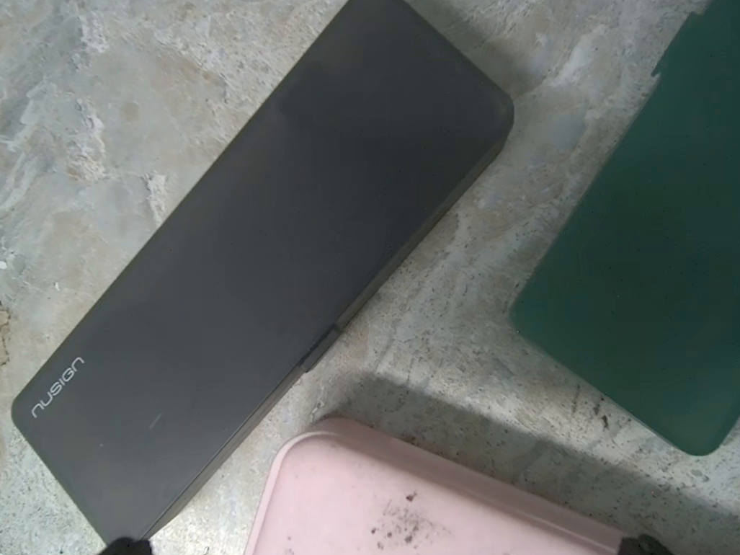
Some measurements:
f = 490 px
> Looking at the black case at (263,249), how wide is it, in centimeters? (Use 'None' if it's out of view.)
7.1 centimeters
